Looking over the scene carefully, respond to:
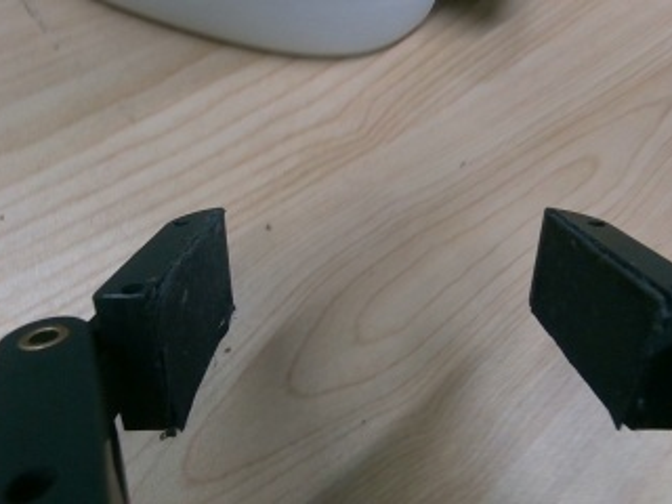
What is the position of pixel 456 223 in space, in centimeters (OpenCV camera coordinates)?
(3.7, -0.9, 14.0)

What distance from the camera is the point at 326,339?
0.122 metres

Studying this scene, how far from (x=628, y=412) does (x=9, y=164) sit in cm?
17.2

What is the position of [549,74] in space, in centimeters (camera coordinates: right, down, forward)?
(8.3, -6.9, 17.3)

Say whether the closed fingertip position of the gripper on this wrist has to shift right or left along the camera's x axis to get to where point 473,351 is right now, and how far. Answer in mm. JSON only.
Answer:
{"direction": "right", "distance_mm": 24}

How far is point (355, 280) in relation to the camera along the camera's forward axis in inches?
5.11

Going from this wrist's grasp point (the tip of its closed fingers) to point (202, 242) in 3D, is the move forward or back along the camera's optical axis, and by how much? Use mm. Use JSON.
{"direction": "back", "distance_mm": 23}

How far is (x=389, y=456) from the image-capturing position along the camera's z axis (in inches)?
4.28

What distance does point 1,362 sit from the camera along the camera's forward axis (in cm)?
6.4

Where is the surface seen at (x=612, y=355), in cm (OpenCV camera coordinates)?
(4.8, 1.8, 7.8)

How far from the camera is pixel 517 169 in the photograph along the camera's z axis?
0.151 meters

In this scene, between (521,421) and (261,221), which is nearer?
(521,421)

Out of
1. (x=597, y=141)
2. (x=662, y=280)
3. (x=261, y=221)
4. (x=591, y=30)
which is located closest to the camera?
(x=662, y=280)

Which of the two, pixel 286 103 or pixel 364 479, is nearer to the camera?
pixel 364 479

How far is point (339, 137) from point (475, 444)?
0.333ft

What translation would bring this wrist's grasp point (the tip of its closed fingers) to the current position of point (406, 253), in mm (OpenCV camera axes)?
(7, -2, 23)

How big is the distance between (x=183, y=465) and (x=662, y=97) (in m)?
0.205

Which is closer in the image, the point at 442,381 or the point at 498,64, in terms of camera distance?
the point at 442,381

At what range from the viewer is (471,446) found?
0.111 meters

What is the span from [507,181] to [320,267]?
2.72 inches

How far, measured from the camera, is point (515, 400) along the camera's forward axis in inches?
4.57

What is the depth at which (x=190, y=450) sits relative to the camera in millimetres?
108

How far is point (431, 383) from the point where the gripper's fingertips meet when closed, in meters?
0.034

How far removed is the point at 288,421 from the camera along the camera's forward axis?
0.112 meters

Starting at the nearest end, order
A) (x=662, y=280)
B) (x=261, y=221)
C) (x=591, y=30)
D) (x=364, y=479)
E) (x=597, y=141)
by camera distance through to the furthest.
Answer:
(x=662, y=280)
(x=364, y=479)
(x=261, y=221)
(x=597, y=141)
(x=591, y=30)

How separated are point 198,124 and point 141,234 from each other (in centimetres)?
4.3

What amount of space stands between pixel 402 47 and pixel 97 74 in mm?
111
